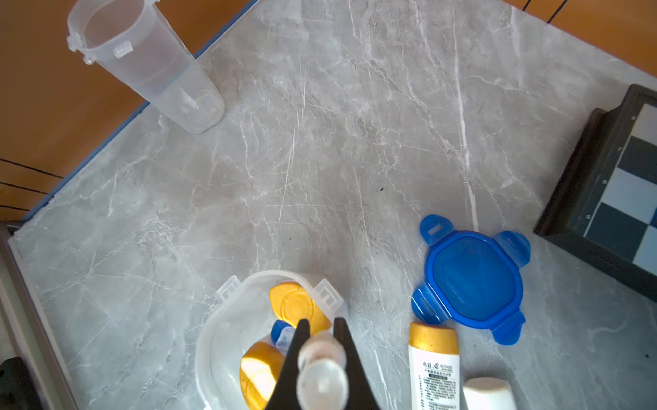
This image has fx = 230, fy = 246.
The camera is separated from the spot at <296, 153> by 298mm.
The depth of the spot at <130, 137> is 345mm.
The z-distance from the camera to the spot at <191, 339> is 259mm.
The spot at <296, 153> and the spot at <130, 137> sit about 261mm from each other.
Between the spot at <67, 363> and the spot at <455, 255>, the one more in the foreground is the spot at <455, 255>.
The estimated depth of the spot at <333, 340> from the camera is 79mm.
From the lens, the spot at <269, 183> is about 293mm away.
The 3D distance between the spot at <269, 183> and the spot at <67, 363> comes to 310mm.
